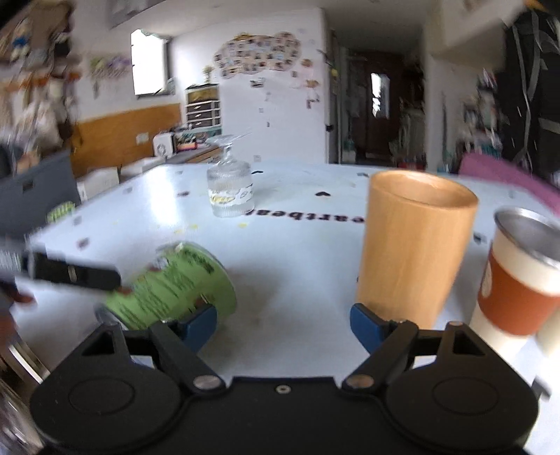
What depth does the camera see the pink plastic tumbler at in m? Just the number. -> Not found
Locate a wooden tumbler and estimate the distance from the camera (m). -> (417, 249), 0.12m
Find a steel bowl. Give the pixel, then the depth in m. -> Steel bowl not found
